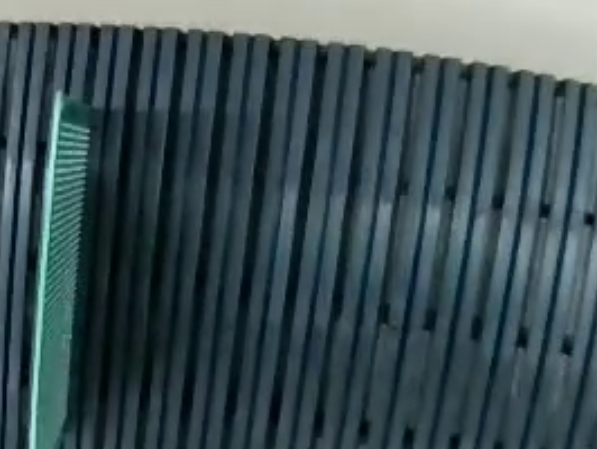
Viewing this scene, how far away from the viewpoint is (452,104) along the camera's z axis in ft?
0.879

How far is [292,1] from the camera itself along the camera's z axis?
294mm

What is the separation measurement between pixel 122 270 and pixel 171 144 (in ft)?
0.158

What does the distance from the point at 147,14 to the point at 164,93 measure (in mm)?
40

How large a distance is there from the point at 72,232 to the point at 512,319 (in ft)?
0.495

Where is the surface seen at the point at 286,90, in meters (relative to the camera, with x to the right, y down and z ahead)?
(-0.004, -0.045, 0.273)

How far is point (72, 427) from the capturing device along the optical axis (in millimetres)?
292

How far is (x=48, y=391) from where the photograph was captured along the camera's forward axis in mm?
256

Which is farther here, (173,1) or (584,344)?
(173,1)

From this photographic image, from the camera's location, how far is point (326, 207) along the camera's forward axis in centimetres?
27.6

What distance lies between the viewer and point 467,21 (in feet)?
0.942

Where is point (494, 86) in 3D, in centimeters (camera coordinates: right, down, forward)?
(6.6, -4.7, 26.7)

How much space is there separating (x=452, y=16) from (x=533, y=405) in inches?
5.51

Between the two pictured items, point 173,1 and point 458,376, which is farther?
point 173,1

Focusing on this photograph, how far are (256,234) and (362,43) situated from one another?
0.261ft

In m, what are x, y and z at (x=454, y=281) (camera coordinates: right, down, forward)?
(0.053, 0.018, 0.271)

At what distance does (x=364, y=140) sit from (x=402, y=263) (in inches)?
1.70

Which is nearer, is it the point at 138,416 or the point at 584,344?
the point at 584,344

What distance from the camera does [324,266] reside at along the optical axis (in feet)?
0.901

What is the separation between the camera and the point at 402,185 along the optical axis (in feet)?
0.899

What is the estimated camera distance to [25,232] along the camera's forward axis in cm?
28.5
